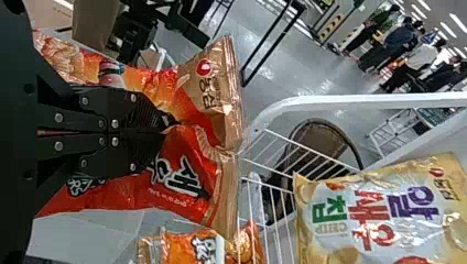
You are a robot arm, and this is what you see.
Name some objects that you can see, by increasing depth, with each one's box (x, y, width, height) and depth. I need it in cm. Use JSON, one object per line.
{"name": "yellow chip bag", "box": [293, 154, 174, 110], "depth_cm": 30.2}
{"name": "orange snack bag", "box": [138, 222, 127, 42], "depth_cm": 46.7}

